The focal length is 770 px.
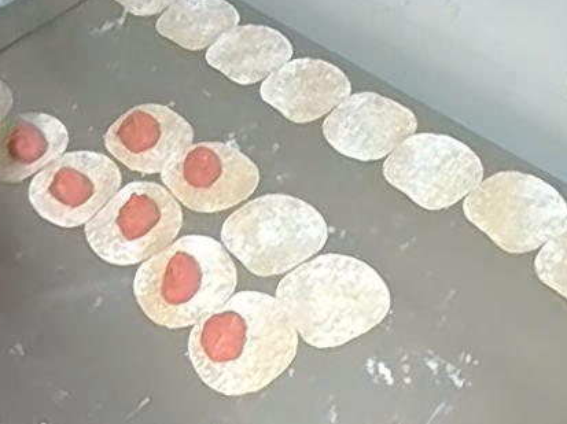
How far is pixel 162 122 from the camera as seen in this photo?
74.2 centimetres

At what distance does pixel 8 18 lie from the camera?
0.84 m

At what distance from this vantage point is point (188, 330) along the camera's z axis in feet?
2.01

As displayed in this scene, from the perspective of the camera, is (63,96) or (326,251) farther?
(63,96)

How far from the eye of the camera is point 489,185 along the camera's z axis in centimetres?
69.9

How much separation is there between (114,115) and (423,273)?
0.34 meters

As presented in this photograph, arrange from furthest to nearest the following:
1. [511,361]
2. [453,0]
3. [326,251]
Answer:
[453,0]
[326,251]
[511,361]

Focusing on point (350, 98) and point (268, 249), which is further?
point (350, 98)

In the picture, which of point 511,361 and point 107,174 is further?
point 107,174

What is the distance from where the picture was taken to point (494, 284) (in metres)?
0.64

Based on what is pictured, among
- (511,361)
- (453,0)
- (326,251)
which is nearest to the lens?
(511,361)

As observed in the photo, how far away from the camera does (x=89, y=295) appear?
2.090ft

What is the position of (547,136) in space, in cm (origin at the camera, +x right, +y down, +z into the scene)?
(24.5, -7.0, 71.8)

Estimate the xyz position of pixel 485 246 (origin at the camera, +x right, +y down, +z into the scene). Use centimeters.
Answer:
(17.2, 2.9, 65.7)

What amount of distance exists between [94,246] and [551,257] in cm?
39.1

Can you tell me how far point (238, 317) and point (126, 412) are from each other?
0.361 feet

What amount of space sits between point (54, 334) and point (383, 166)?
1.065 ft

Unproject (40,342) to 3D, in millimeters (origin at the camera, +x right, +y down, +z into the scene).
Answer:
(-194, 104, 609)

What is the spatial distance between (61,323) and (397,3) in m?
0.45

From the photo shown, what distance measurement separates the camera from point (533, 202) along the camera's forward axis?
26.98 inches

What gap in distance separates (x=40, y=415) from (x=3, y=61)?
0.41 metres

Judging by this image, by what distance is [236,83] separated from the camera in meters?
0.78

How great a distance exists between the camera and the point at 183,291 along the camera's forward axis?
2.058 feet
